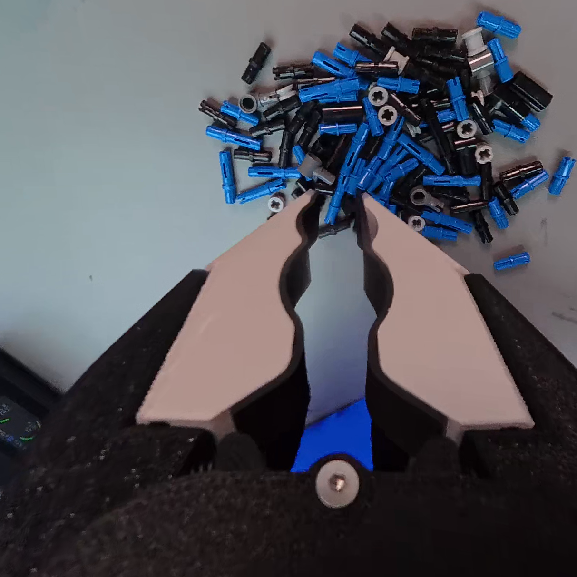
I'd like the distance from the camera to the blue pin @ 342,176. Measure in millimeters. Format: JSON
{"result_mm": 159}

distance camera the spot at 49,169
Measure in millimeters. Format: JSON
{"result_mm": 195}

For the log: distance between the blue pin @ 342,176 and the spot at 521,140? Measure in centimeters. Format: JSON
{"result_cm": 7.4}

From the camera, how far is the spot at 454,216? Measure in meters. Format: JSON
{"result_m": 0.160}

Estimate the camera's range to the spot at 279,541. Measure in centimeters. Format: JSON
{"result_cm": 5.2}

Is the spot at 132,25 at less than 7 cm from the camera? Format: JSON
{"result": false}

